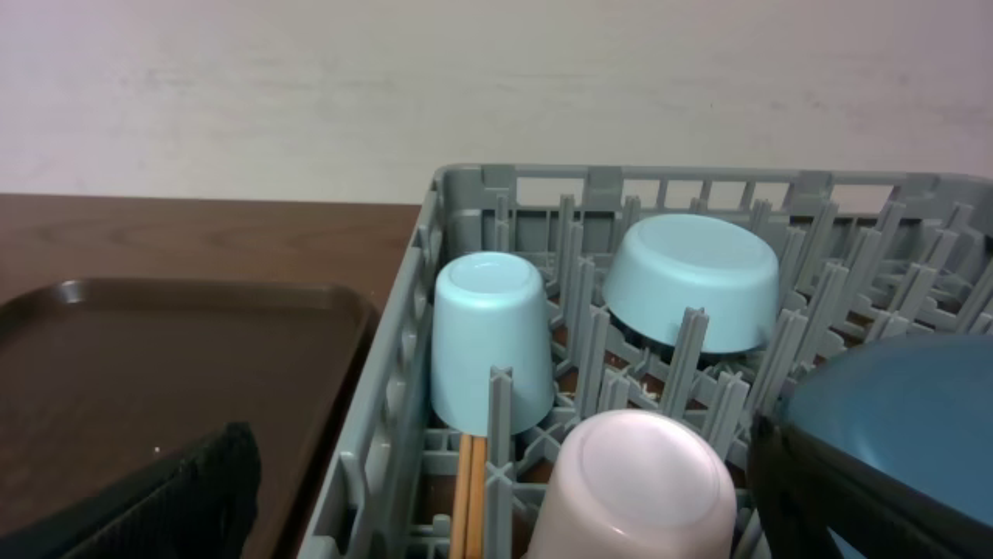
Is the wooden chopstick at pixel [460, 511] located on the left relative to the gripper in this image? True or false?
True
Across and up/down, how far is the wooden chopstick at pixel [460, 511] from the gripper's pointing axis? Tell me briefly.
It's 1.6 centimetres to the left and 13.3 centimetres down.
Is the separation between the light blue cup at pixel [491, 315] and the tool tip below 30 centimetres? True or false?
True
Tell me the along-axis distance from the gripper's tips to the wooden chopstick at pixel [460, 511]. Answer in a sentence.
Measured along the approach axis, the fingertips are short of the wooden chopstick at pixel [460, 511] by 10.3 centimetres.
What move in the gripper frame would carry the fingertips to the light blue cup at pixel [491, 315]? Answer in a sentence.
Go 0.1 centimetres to the left, 5.0 centimetres down and 14.7 centimetres forward.
